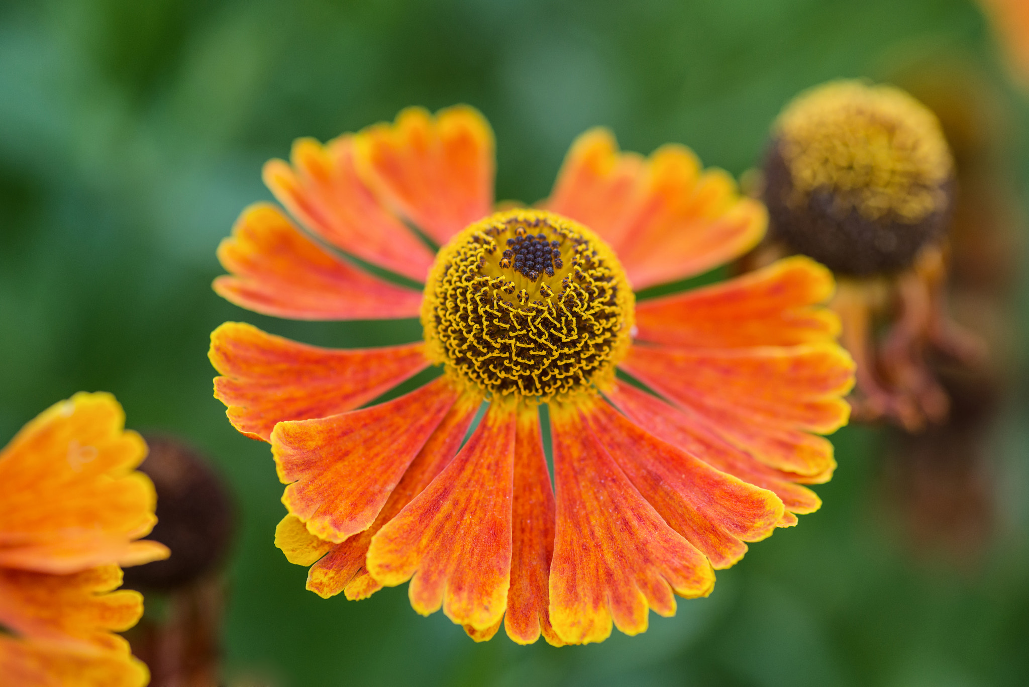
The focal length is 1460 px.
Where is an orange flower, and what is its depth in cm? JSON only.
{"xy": [529, 359], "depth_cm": 12.5}
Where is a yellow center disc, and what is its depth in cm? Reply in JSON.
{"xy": [527, 306], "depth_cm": 12.4}
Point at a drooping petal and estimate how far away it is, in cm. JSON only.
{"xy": [609, 544], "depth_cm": 11.8}
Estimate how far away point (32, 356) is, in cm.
16.2
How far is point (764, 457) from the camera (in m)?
0.128
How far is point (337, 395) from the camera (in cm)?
12.8
